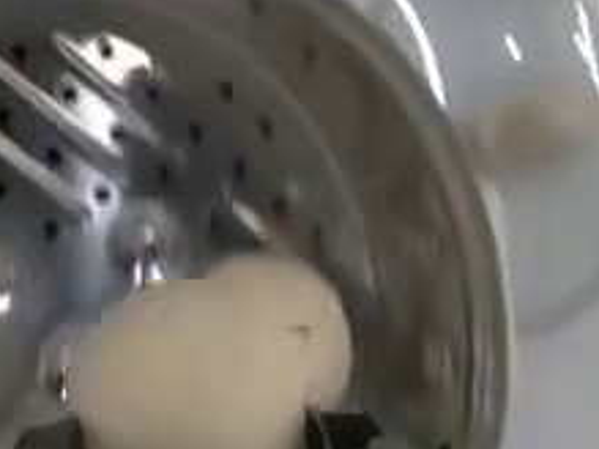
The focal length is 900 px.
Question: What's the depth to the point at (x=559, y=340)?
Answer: Depth: 707mm.

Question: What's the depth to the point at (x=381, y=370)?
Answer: Depth: 419mm.

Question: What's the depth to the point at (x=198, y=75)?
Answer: Depth: 368mm.

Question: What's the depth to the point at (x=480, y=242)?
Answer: Depth: 372mm.

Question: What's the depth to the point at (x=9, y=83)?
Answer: Depth: 325mm.

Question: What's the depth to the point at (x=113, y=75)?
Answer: Depth: 347mm.

